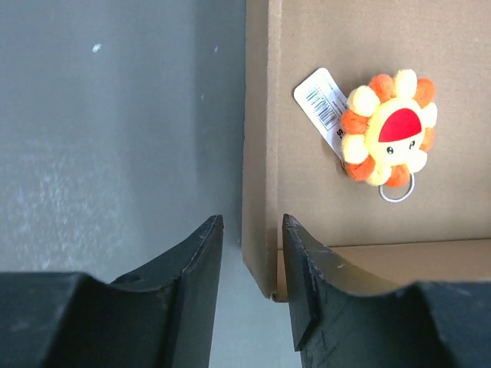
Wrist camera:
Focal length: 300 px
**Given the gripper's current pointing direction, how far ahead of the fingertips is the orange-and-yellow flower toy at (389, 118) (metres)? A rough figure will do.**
Roughly 0.05 metres ahead of the tips.

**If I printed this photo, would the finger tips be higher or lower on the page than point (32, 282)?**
The finger tips are higher in the photo.

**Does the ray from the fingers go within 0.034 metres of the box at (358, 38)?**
No

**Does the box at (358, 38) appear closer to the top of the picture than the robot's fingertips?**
Yes.

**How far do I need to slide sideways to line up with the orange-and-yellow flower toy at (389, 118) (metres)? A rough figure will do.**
Probably 0.08 metres right.

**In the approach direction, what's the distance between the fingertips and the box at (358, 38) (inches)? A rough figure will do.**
4 inches from the fingertips.

